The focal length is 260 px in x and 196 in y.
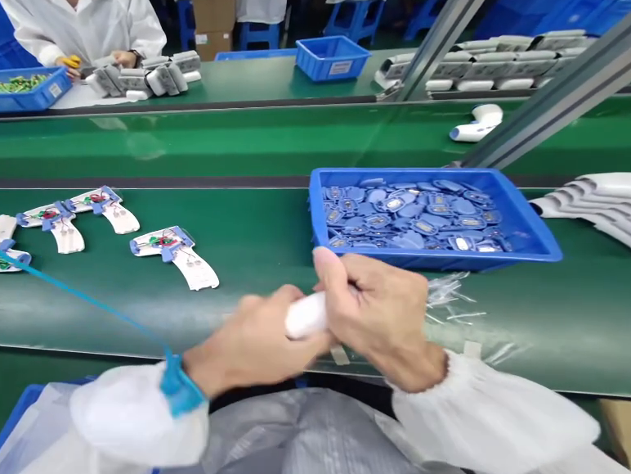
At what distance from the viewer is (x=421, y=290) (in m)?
0.228

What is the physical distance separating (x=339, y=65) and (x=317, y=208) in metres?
0.608

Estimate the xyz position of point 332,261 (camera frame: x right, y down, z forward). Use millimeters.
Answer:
(12, 26, 228)

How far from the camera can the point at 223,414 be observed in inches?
14.30

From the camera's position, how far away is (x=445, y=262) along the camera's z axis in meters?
0.405

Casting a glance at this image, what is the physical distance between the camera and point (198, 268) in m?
0.324

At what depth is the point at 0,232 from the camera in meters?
0.268

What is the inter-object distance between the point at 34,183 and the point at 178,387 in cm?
122.3

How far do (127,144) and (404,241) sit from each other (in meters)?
1.221

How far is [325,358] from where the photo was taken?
1.030 feet

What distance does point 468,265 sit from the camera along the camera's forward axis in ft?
1.368

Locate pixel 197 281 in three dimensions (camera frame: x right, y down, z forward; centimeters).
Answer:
(-15.2, 8.0, 31.3)

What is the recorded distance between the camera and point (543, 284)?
0.467 meters

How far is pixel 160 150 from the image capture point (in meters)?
1.026

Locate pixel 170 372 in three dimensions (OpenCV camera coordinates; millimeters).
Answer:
(-105, 139, 168)

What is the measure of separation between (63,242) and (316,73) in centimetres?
79.6
